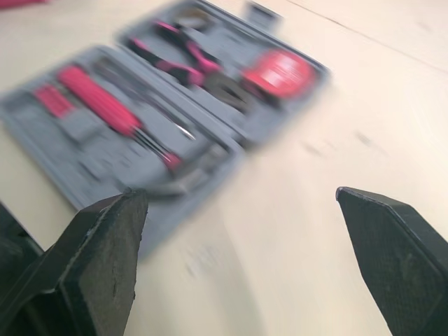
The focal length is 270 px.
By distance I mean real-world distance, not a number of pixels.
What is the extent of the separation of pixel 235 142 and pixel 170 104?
0.214ft

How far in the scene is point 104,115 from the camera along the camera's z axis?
8.80 inches

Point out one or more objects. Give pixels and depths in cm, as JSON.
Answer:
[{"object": "case", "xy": [42, 120], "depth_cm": 22.2}]

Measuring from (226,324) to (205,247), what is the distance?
0.150 ft

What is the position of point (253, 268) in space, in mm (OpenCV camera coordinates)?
(18, 62, 173)

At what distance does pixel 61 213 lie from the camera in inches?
7.57

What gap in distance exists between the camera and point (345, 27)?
0.984ft

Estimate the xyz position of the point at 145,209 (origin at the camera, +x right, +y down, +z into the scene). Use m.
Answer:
(-0.029, 0.015, 0.101)

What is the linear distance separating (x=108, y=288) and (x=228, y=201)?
0.14 m

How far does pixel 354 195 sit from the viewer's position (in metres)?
0.09

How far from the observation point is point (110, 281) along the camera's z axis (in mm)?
65

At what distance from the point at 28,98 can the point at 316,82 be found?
0.25 meters

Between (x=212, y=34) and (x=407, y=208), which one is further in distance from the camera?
(x=212, y=34)

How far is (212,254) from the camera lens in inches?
7.00

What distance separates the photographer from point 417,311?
6.2 centimetres

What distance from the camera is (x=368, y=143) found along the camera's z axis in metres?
0.23

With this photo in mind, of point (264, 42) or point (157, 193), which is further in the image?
point (264, 42)

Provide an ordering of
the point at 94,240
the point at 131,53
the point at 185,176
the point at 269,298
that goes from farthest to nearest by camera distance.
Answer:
the point at 131,53 → the point at 185,176 → the point at 269,298 → the point at 94,240
